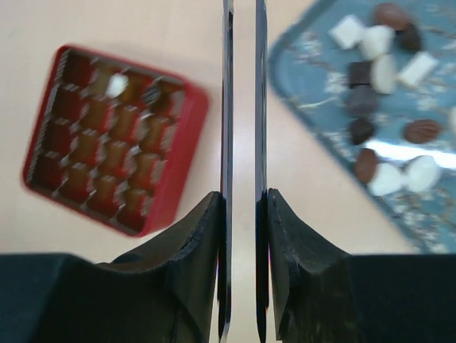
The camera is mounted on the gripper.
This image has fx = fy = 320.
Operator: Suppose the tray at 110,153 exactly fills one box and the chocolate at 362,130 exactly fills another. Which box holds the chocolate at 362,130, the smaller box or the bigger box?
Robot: the smaller box
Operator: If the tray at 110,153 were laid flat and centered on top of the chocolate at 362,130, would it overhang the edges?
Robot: yes
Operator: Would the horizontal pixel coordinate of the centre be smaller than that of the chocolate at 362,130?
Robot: yes
